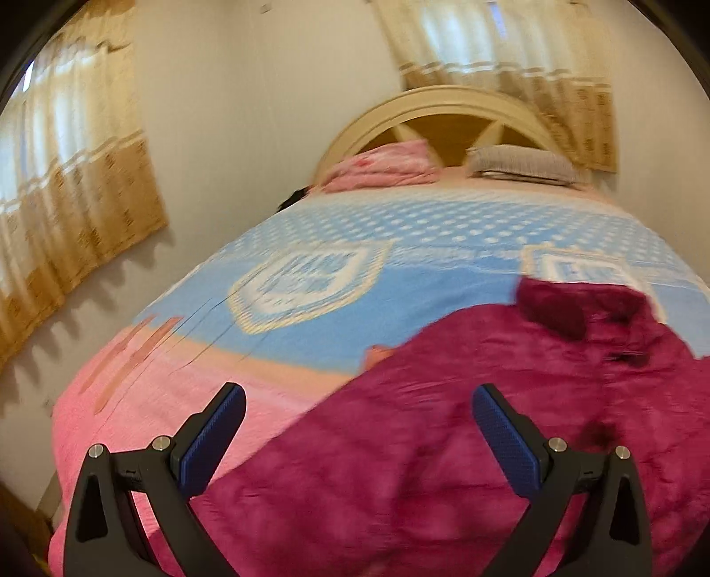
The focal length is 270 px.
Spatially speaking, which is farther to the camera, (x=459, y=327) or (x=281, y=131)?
(x=281, y=131)

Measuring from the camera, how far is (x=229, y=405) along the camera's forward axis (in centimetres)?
9.1

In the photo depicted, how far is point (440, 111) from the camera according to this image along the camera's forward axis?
1220 millimetres

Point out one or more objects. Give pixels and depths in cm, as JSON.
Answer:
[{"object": "striped pillow", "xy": [524, 164], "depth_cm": 101.2}, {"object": "jacket", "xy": [443, 421], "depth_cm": 20.5}, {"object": "folded pink quilt", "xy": [381, 168], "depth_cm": 116.1}, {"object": "cream headboard", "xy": [443, 106], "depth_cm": 119.4}]

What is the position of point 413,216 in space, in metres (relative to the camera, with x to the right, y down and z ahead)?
(0.161, -0.257, 0.745)

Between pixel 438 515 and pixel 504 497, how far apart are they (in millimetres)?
50

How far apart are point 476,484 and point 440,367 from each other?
0.409 ft

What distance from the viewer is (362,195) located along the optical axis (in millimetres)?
1059

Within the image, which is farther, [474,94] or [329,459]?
[474,94]

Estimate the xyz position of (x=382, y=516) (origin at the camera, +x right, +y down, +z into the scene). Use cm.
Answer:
(1.8, 14.5, 15.0)

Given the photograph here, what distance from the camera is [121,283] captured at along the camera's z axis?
1009 mm

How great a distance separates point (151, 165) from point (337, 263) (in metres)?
1.361

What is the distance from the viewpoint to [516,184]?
993 millimetres

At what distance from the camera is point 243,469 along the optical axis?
0.670 ft

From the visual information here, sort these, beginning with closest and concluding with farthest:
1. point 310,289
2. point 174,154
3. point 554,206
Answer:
point 310,289, point 554,206, point 174,154

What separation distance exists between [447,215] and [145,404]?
81.1cm

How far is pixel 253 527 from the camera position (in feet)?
0.511

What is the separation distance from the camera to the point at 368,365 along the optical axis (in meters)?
0.317
